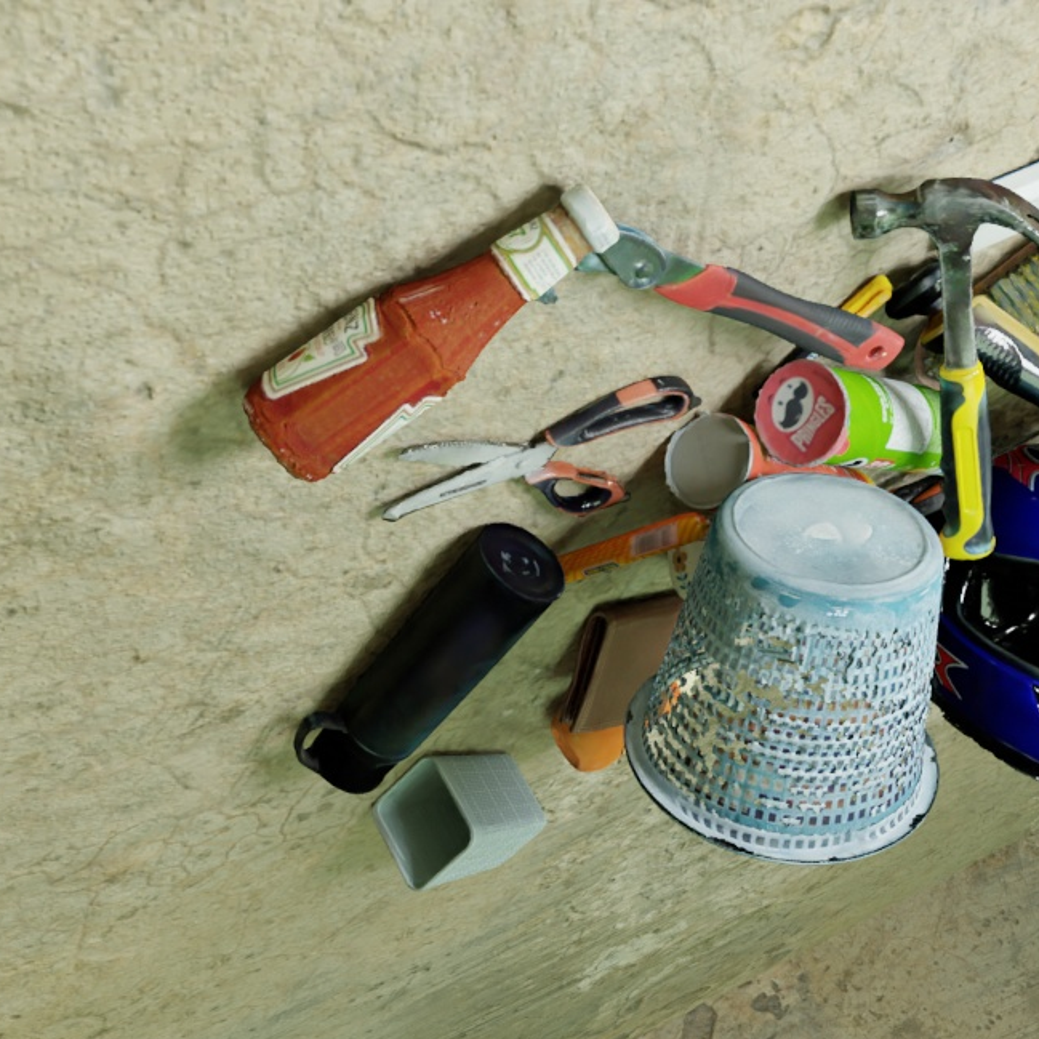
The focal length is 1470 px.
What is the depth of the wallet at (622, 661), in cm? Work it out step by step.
Edge pixels: (638, 595), (596, 730)
Real size across the line of sight: about 11.8 cm
Size in pixels = sqrt((638 - 596)^2 + (730 - 595)^2) = 141 px
Depth = focal length * real size / size in pixels = 1470 * 11.8 / 141 = 123.0 cm
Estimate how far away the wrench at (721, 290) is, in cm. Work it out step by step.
Edge pixels: (606, 251), (900, 353)
Real size across the line of sight: about 18.0 cm
Size in pixels = sqrt((900 - 606)^2 + (353 - 251)^2) = 311 px
Depth = focal length * real size / size in pixels = 1470 * 18.0 / 311 = 85.1 cm
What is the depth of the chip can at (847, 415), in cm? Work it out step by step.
Edge pixels: (754, 409), (940, 420)
Real size across the line of sight: about 13.5 cm
Size in pixels = sqrt((940 - 754)^2 + (420 - 409)^2) = 186 px
Depth = focal length * real size / size in pixels = 1470 * 13.5 / 186 = 106.7 cm
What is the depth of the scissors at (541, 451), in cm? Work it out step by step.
Edge pixels: (400, 499), (684, 414)
Real size across the line of sight: about 19.0 cm
Size in pixels = sqrt((684 - 400)^2 + (499 - 414)^2) = 296 px
Depth = focal length * real size / size in pixels = 1470 * 19.0 / 296 = 94.4 cm
